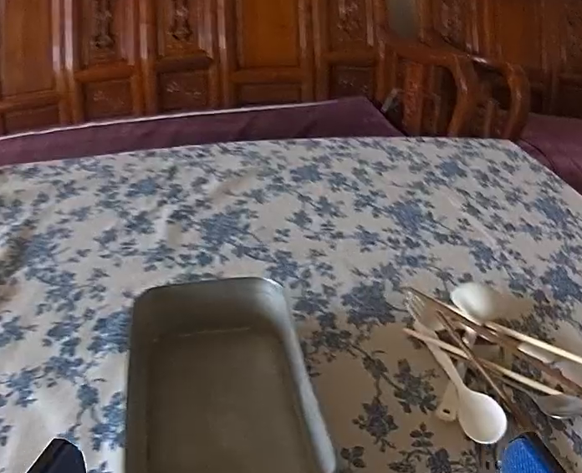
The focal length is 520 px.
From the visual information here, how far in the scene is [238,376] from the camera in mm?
394

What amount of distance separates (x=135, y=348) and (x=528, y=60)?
158.7 cm

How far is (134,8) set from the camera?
1.320m

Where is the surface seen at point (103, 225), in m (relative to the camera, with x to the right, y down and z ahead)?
(-0.232, -0.018, 0.609)

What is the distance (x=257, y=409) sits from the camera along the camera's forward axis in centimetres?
36.4

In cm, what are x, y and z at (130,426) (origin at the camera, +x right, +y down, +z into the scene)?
(-10.3, 11.9, 30.0)

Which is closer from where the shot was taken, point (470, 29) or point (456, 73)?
point (456, 73)

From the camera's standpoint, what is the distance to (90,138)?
1238mm

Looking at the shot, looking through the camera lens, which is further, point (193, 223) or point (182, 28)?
point (182, 28)

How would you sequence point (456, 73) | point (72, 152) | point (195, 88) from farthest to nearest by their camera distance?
1. point (195, 88)
2. point (72, 152)
3. point (456, 73)

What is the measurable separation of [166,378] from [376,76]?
1280 mm

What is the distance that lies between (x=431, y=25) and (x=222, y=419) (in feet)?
4.681

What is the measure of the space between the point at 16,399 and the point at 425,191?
22.33 inches

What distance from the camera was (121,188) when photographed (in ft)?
2.303

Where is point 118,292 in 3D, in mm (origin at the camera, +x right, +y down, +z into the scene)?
(-172, 54, 490)

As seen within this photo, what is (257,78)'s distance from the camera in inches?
56.13

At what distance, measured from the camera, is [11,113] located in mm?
1340

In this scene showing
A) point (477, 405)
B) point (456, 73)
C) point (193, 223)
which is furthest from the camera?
point (456, 73)

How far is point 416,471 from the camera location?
317 mm

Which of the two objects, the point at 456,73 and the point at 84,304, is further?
the point at 456,73

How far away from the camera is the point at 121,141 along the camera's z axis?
120.5 centimetres

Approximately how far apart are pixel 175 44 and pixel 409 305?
116.6 centimetres

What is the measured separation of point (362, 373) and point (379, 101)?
3.928 ft
